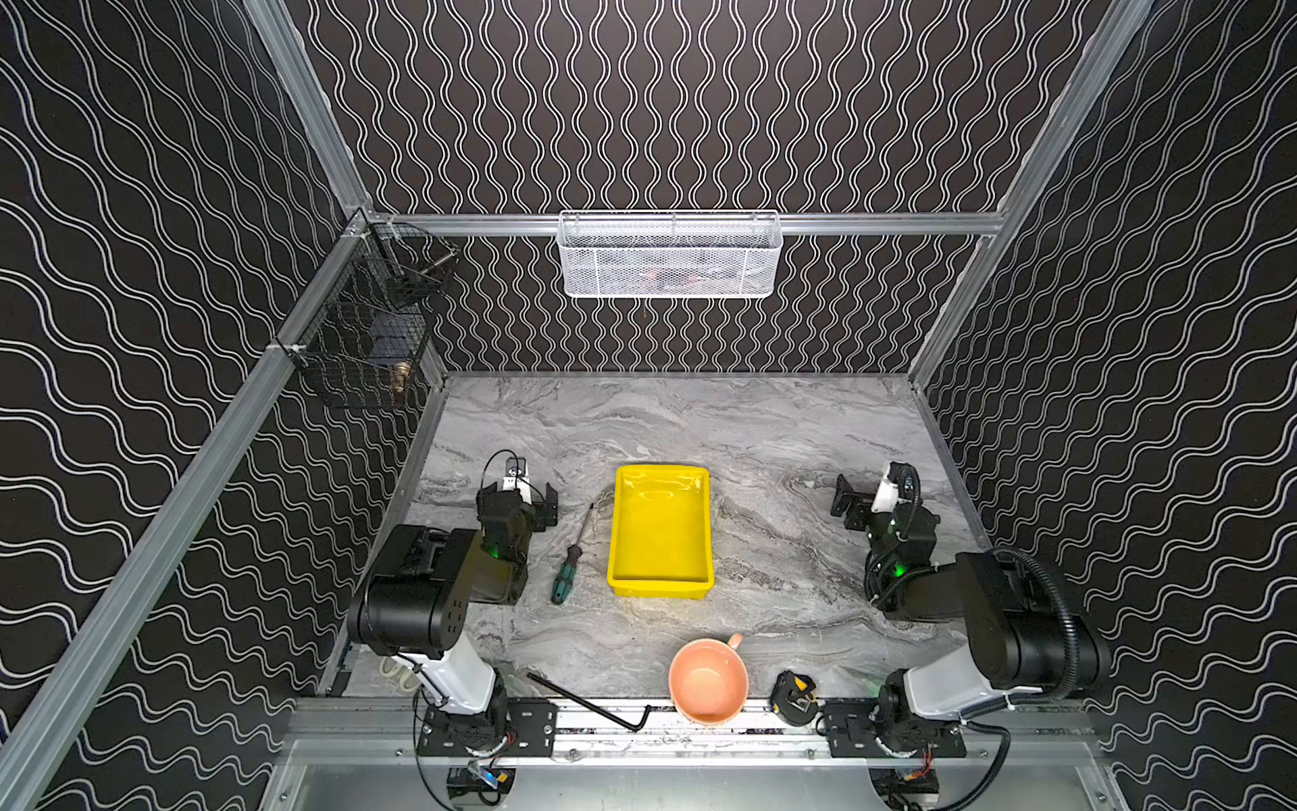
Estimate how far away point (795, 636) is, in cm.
85.0
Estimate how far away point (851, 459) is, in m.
1.077
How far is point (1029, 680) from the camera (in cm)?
46.0
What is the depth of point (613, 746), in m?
0.749
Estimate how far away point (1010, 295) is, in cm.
95.2
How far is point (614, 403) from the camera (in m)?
1.176
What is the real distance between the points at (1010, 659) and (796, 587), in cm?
45.9
